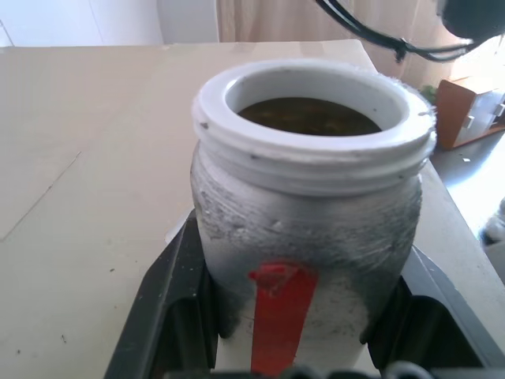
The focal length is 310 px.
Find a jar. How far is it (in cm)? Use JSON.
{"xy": [328, 205], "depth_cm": 5.2}
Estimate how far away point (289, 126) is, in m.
0.070
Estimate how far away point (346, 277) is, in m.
0.056
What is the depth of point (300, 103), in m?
0.068
